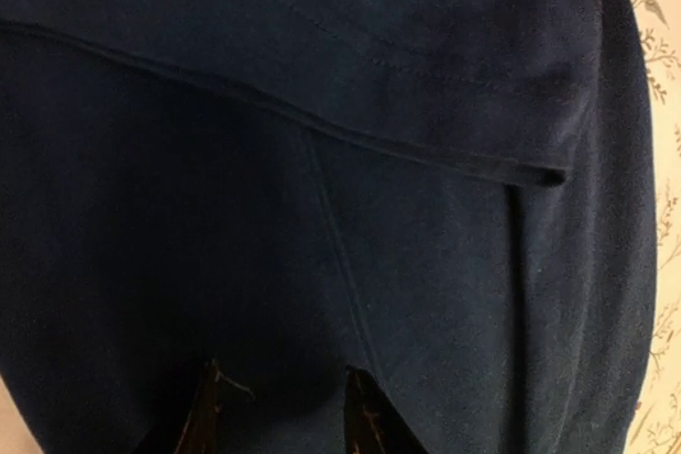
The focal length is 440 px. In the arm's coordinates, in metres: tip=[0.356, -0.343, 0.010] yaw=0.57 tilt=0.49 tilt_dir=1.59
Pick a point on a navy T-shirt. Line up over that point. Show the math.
Navy T-shirt: pixel (290, 124)
Where the gripper would land: (276, 381)
Offset right in the picture ≈ 0.003 m
Offset up in the picture ≈ 0.061 m
Picture right, in the arm's axes = (cos(yaw), sin(yaw)) = (cos(0.57), sin(0.57)) = (0.842, 0.540)
Picture up, in the arm's axes = (-sin(yaw), cos(yaw)) = (-0.540, 0.842)
Move = offset right × picture right + offset up × picture up = 0.003 × (0.842, 0.540) + 0.061 × (-0.540, 0.842) = (-0.030, 0.053) m
New position = tip + move = (0.356, -0.343) + (-0.030, 0.053) = (0.326, -0.290) m
Distance to move = √((-0.030)² + 0.053²) = 0.061 m
Lined up before the move (within 0.02 m)? 0.061 ≥ 0.02, so no
